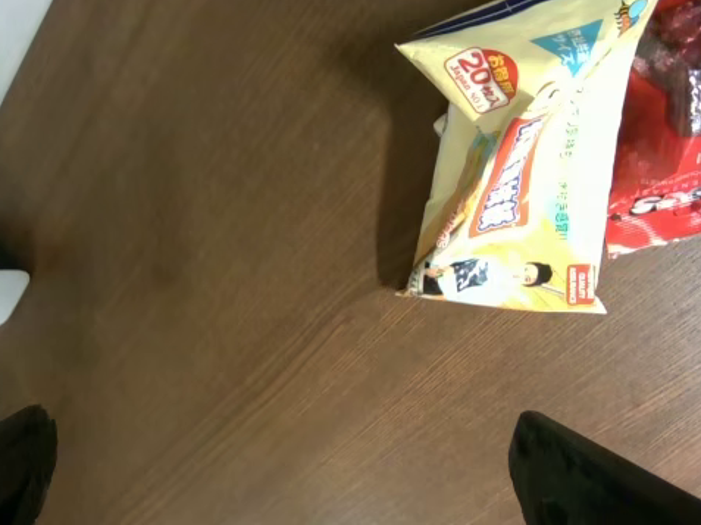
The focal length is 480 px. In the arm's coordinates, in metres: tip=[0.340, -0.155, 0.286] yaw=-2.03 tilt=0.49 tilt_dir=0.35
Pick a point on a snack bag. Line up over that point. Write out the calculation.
Snack bag: at (525, 61)
Spot straight below the gripper: (414, 275)
Gap right in the picture ≈ 0.057 m
Gap up in the picture ≈ 0.121 m
Picture right, in the arm's axes = (cos(yaw), sin(yaw)) = (cos(-2.03), sin(-2.03)) = (-0.443, -0.896)
Picture up, in the arm's axes = (-sin(yaw), cos(yaw)) = (0.896, -0.443)
Move = gap right * picture right + gap up * picture up = 0.057 * (-0.443, -0.896) + 0.121 * (0.896, -0.443) = (0.083, -0.105) m
Target = tip + move = (0.340, -0.155) + (0.083, -0.105) = (0.423, -0.260) m
Length of the move = sqrt(0.083^2 + (-0.105)^2) = 0.134 m
Lined up to begin with (within 0.02 m)? 0.134 >= 0.02, so no
